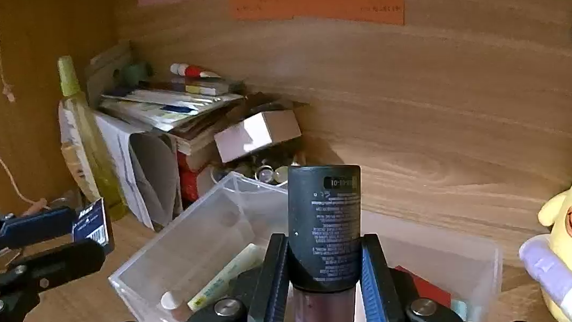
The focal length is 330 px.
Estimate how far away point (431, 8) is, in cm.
27.3
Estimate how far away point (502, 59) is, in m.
0.266
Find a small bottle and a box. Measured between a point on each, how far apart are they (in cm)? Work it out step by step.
Small bottle: pixel (85, 133), depth ~ 31.5 cm
Box: pixel (260, 131), depth ~ 33.5 cm
Difference across the image ~ 21.5 cm
Depth difference = 33.5 - 31.5 = 2.0 cm
Total distance = sqrt(difference across the image**2 + depth difference**2) = sqrt(21.5**2 + 2.0**2) = 21.6 cm
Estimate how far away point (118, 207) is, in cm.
37.9
